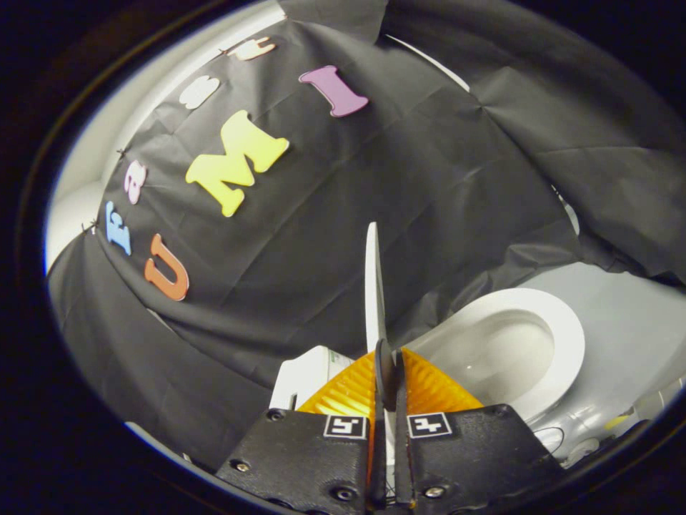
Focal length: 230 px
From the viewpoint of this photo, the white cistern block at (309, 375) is 470 millimeters away.
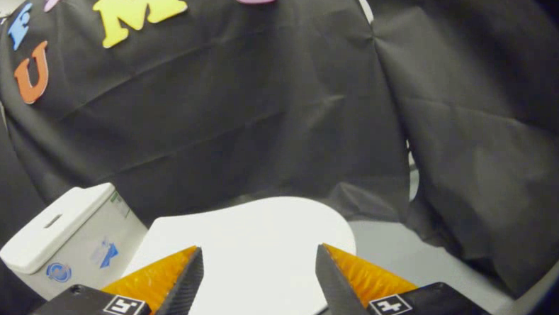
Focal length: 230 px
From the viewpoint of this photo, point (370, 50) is 740 millimeters away.
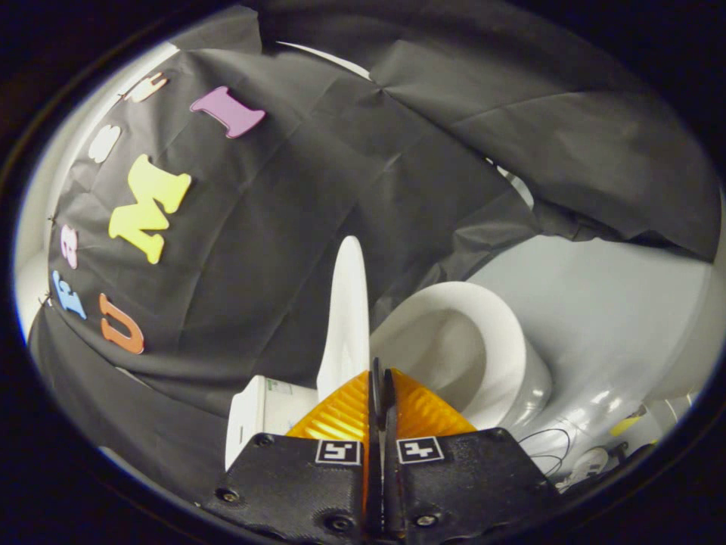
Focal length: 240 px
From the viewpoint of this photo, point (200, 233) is 740 millimeters away.
